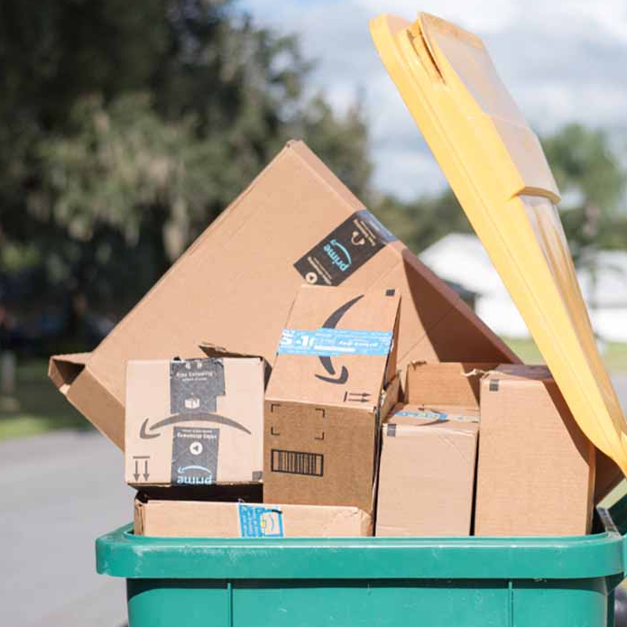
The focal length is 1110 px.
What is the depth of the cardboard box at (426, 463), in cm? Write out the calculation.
Edges: (428, 406), (427, 536)
Actual span ≈ 38.0 cm
Span in the image = √((428 − 427)² + (536 − 406)²) = 130 px
Distance = focal length × actual span ÷ span in the image = 1110 × 38.0 ÷ 130 = 324.5 cm
